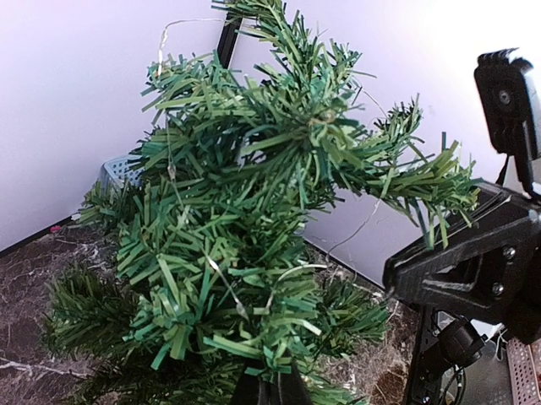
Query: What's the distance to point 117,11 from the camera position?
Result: 14.9 in, roughly.
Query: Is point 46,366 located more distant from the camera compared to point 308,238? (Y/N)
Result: N.
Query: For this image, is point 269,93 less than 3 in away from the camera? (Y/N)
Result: N.
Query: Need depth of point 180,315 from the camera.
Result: I'd say 3.5 in.
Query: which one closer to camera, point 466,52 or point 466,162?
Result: Point 466,52 is closer.
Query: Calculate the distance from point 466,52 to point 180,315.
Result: About 24.8 in.
